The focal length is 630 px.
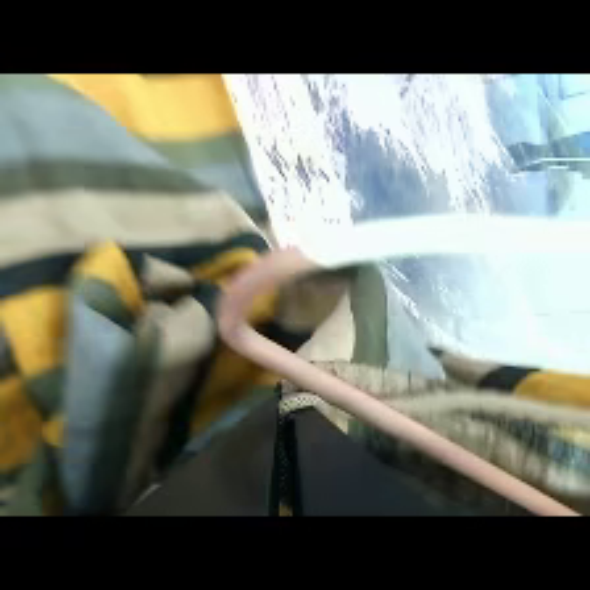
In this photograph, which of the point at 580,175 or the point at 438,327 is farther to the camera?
the point at 580,175

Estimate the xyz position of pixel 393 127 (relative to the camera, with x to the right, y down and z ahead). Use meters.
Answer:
(0.090, -0.136, 0.481)

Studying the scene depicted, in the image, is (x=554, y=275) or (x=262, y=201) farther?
(x=554, y=275)

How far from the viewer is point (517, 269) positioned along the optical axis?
618 mm

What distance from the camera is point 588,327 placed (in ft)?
2.420

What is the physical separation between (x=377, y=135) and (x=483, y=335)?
212 mm

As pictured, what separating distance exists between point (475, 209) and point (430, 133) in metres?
0.089

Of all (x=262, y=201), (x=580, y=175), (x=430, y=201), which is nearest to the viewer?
(x=262, y=201)

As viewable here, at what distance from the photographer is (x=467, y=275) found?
21.64 inches

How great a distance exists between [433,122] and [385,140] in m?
0.072

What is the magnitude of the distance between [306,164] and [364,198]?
62 mm

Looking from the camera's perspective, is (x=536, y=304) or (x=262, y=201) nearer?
(x=262, y=201)

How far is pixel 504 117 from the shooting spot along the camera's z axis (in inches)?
23.93

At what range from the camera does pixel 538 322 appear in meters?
0.647

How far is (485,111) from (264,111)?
0.944 feet

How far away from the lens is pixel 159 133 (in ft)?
1.061

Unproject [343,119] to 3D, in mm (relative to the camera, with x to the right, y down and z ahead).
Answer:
(48, -129, 440)

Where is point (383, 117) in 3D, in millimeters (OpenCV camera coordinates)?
(80, -141, 472)

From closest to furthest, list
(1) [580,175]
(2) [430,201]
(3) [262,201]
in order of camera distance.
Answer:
(3) [262,201]
(2) [430,201]
(1) [580,175]

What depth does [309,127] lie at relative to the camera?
1.359 ft

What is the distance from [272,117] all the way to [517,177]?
336mm

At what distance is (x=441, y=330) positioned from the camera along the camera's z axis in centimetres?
51.7

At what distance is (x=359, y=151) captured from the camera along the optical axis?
1.479 feet
